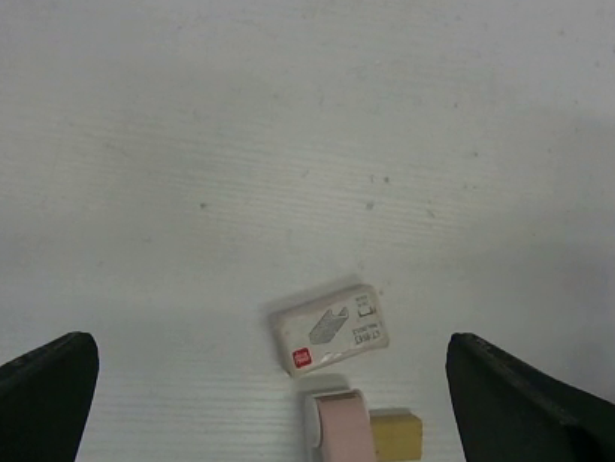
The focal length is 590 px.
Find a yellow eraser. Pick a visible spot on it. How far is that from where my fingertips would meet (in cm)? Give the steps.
Where the fingertips would meet: at (269, 344), depth ~ 14.9 cm
Yellow eraser: at (397, 431), depth ~ 30.2 cm
Forward = object depth - fingertip depth = 30.2 - 14.9 = 15.3 cm
Right of the fingertips ~ 6.0 cm
Down from the fingertips ~ 6.1 cm
Distance = sqrt(forward**2 + right**2 + down**2) = sqrt(15.3**2 + 6.0**2 + 6.1**2) = 17.5 cm
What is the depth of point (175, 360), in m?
0.286
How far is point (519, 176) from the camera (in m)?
0.319
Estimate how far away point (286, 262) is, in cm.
29.5
